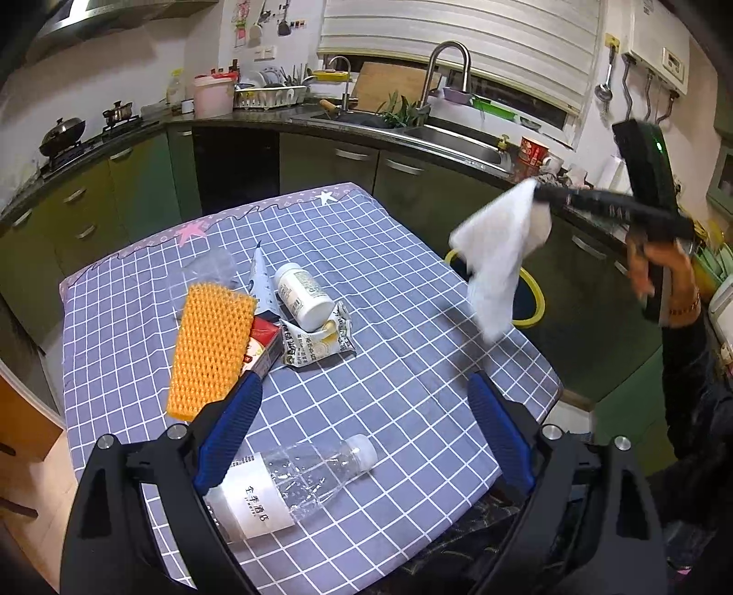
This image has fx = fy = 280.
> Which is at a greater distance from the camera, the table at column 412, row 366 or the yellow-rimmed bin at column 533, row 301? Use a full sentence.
Comparing how far the table at column 412, row 366 and the yellow-rimmed bin at column 533, row 301 are from the camera, the farther is the yellow-rimmed bin.
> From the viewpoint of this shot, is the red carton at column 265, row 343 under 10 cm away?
no
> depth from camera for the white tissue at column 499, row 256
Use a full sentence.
From the viewpoint of this photo, the white tissue at column 499, row 256 is 24.7 cm away.
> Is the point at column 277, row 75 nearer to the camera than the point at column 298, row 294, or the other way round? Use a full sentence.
Comparing the point at column 298, row 294 with the point at column 277, row 75, the nearer to the camera is the point at column 298, row 294.
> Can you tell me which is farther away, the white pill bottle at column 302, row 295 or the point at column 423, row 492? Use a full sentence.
Of the white pill bottle at column 302, row 295 and the point at column 423, row 492, the one with the larger depth is the white pill bottle at column 302, row 295.
